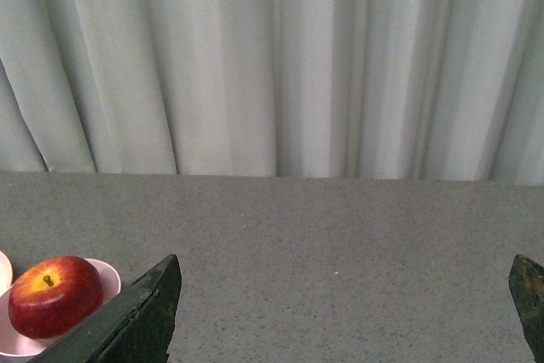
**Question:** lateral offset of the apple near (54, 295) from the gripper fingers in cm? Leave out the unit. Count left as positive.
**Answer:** +24.5

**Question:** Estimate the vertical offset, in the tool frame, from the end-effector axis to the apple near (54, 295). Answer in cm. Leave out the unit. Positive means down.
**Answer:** +21.6

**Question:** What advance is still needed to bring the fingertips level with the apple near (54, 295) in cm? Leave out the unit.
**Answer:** 19.0

